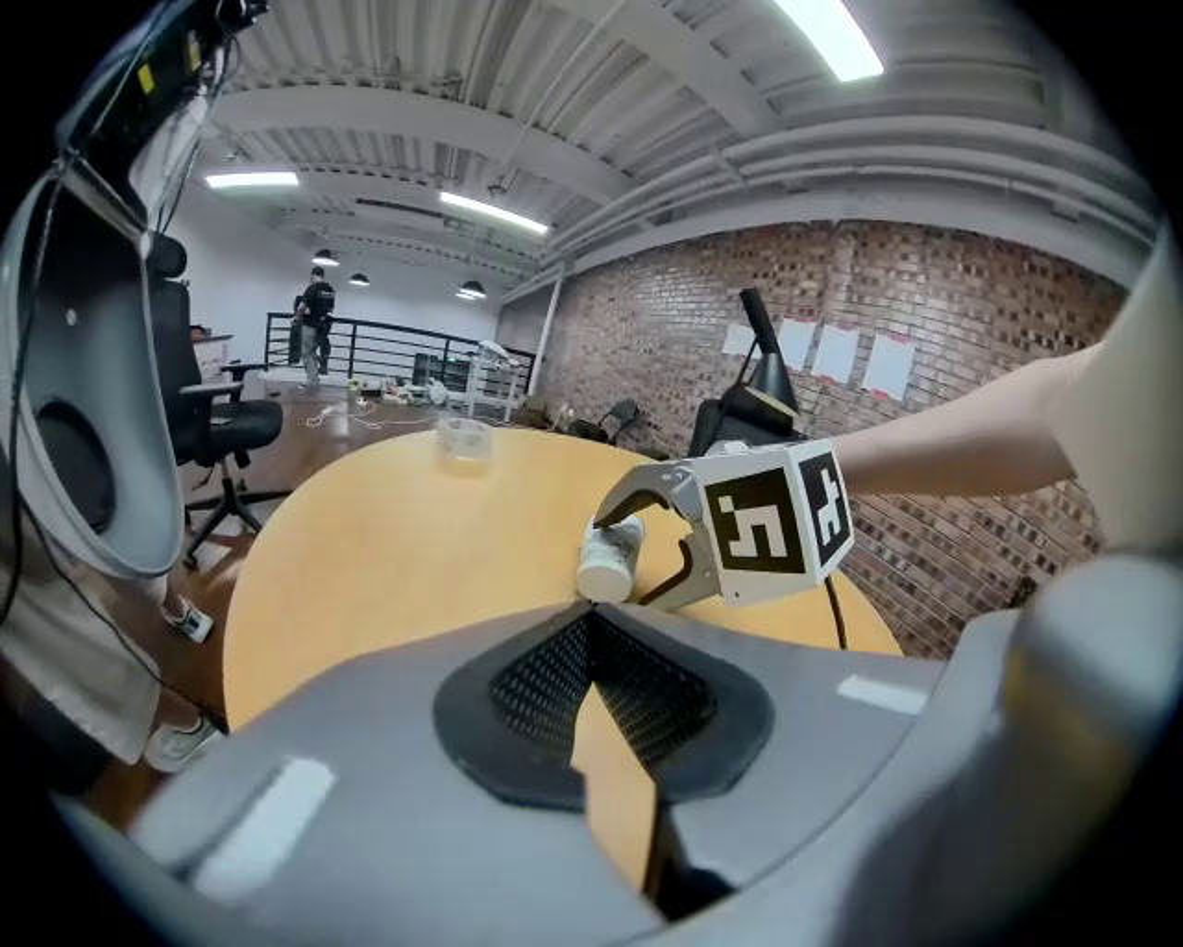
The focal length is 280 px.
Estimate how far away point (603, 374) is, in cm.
307.5
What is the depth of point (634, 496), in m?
0.263
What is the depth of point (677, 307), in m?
2.173
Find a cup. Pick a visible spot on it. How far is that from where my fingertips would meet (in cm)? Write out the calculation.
Where the fingertips would meet: pixel (609, 598), depth ≈ 11.0 cm
Cup: pixel (610, 555), depth ≈ 27.0 cm
Ahead = object depth - fingertip depth = 27.0 - 11.0 = 16.0 cm
Right of the fingertips ≈ 1.3 cm
Down from the fingertips ≈ 3.2 cm
Total distance = sqrt(ahead^2 + right^2 + down^2) = sqrt(16.0^2 + 1.3^2 + 3.2^2) = 16.4 cm
